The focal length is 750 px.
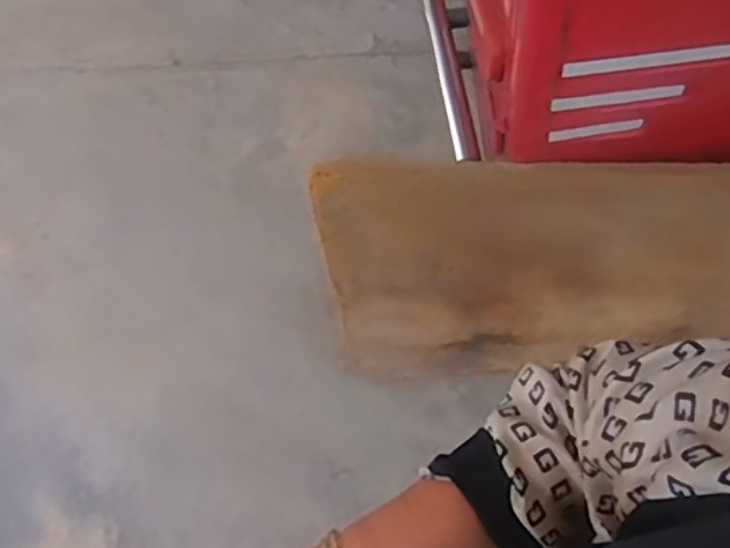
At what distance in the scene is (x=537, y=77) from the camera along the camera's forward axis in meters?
0.842

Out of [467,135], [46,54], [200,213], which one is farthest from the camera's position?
[46,54]

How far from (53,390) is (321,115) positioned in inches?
31.46

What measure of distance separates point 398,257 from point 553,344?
404 mm

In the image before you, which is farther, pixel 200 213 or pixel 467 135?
pixel 200 213

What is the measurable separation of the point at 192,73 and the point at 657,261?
1.214 m

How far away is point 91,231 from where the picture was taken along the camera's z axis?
1.717 m

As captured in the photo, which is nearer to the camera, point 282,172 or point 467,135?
point 467,135

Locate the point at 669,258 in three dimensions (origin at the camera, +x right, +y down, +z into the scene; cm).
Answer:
(50.7, -2.5, 119.9)

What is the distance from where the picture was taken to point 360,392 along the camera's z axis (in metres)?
1.488

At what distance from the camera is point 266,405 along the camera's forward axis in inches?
58.31

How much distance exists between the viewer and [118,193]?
1.756 m

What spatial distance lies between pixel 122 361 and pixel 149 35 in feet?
2.709

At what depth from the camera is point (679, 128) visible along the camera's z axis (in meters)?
0.955

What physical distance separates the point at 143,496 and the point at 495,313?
2.450 ft

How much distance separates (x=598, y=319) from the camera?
1.345m

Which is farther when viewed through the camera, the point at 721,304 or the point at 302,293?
the point at 302,293

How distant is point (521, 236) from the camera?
114.2 cm

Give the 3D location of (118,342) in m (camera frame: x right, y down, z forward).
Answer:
(-0.480, 0.133, 1.595)

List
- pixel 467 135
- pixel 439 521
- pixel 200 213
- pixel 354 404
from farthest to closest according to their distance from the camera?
pixel 200 213
pixel 354 404
pixel 467 135
pixel 439 521

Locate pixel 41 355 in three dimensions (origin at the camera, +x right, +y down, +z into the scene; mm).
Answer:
(-634, 160, 1627)

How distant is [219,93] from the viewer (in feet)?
5.985

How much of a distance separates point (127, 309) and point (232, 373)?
0.275m
